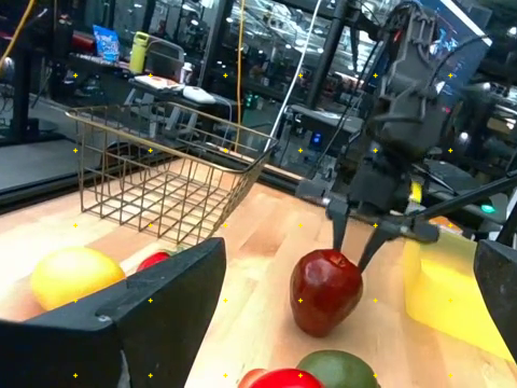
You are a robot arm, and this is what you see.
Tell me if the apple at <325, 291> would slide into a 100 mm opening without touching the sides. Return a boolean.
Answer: true
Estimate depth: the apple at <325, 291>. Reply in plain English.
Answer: The depth is 335 mm.
